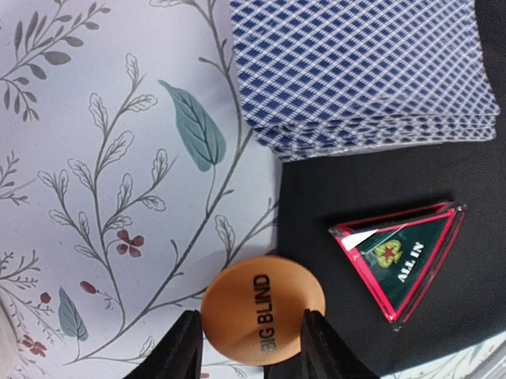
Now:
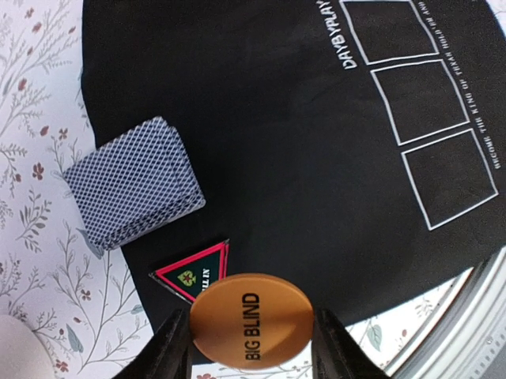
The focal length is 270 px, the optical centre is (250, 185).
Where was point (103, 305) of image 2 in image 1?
[170, 273]
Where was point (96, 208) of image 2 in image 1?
[295, 40]
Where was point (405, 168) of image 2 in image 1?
out of view
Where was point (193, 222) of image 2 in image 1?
[429, 157]
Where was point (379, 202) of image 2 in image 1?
out of view
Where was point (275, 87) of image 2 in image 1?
out of view
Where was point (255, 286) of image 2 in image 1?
moved
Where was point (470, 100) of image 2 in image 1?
out of view
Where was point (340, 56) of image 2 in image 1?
out of view
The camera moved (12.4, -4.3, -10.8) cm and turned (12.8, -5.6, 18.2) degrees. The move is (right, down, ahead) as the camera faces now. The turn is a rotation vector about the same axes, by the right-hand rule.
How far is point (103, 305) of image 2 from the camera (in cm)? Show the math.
In image 1: (170, 273)
Lens distortion: too large to triangulate
Depth ≈ 19.9 cm
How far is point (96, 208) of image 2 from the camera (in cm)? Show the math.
In image 1: (295, 40)
Lens distortion: too large to triangulate
Depth ≈ 17.9 cm
